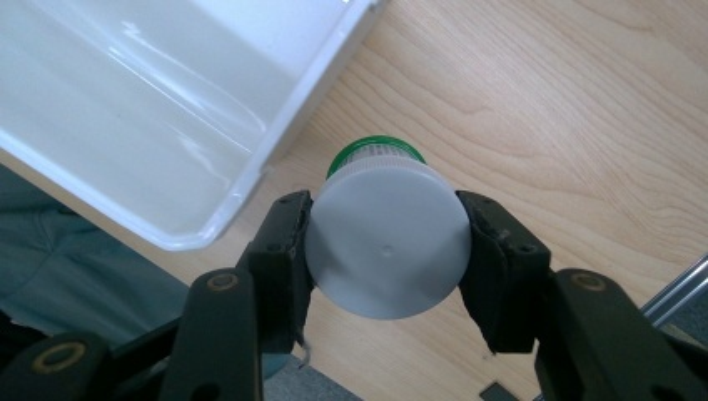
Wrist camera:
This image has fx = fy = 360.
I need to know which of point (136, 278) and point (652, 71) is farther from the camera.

Point (136, 278).

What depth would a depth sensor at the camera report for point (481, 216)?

Roughly 84 millimetres.

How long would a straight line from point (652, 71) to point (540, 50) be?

Roughly 74 millimetres.

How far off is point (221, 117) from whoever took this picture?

Roughly 258 millimetres.

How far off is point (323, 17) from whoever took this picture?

Roughly 235 millimetres.

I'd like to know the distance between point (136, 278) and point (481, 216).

Roughly 433 millimetres.

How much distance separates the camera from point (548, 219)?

Roughly 268 millimetres.

